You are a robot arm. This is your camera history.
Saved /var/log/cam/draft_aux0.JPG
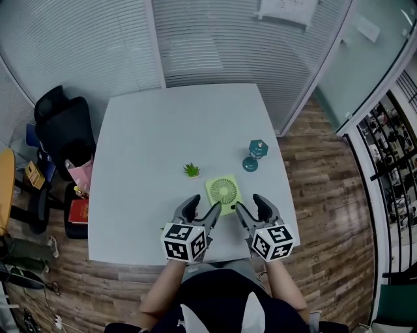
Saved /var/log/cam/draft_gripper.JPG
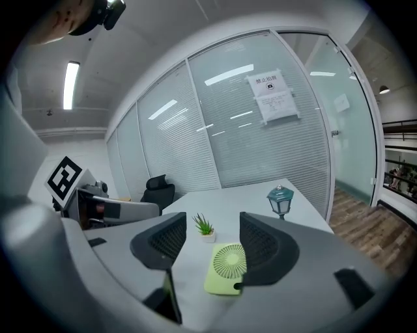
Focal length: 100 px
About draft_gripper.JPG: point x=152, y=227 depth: 58 mm.
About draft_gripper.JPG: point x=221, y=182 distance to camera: 956 mm.
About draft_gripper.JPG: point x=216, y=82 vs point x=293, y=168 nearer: Point x=293, y=168.
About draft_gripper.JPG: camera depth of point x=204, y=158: 975 mm.
